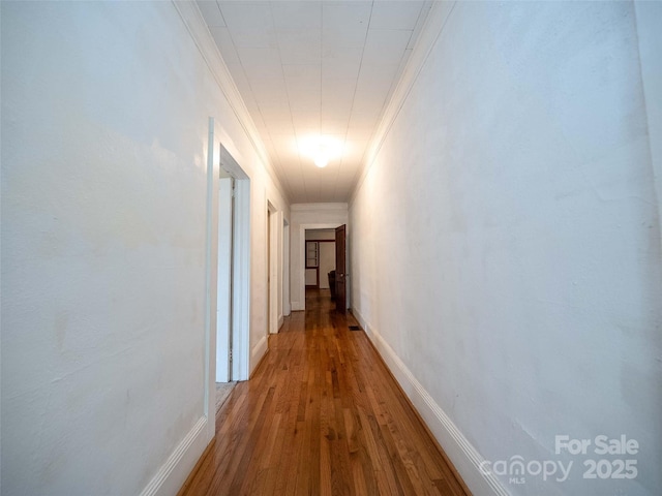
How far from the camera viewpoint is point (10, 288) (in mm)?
609

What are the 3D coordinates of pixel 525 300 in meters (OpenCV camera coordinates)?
(0.68, 0.18, 0.93)

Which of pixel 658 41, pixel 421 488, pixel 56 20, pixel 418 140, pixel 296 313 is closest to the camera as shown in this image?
pixel 658 41

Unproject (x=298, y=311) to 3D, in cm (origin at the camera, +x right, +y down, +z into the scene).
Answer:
(-78, 152, 637)

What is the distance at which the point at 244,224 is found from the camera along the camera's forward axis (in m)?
2.73

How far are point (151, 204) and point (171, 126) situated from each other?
43 centimetres

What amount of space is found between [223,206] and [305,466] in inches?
88.4

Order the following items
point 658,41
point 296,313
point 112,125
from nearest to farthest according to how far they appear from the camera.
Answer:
point 658,41, point 112,125, point 296,313

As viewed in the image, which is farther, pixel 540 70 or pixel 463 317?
pixel 463 317

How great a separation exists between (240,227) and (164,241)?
4.99 ft

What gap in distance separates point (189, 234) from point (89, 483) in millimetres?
1029

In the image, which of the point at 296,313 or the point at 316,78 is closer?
the point at 316,78

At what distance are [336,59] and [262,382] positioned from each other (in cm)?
280

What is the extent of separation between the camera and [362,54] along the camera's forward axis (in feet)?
6.13

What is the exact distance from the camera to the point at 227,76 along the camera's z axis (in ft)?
6.70

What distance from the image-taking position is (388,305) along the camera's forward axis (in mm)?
2893

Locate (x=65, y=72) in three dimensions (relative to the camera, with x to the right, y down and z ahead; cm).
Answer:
(-74, -49, 75)

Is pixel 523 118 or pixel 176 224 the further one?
pixel 176 224

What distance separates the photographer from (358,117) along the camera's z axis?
2736 millimetres

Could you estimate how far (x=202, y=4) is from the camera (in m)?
1.50

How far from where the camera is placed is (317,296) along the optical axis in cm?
920

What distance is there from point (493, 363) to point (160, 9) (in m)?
2.14

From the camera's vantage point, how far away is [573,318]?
0.76 metres
